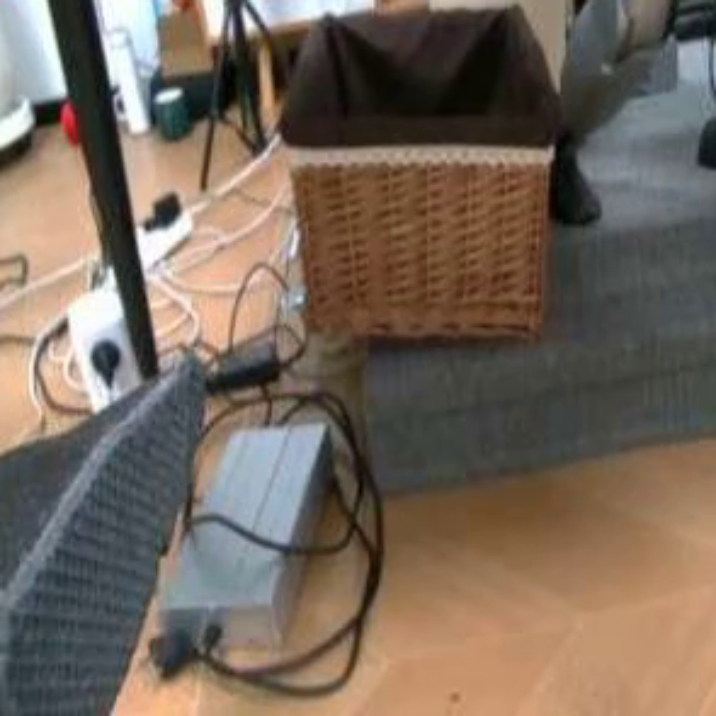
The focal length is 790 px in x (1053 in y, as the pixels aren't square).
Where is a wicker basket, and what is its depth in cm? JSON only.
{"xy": [425, 234], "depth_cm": 92.1}
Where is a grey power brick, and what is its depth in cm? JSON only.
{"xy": [236, 586], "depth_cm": 84.1}
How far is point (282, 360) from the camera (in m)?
1.227
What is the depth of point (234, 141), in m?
2.111
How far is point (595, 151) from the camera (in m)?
1.400
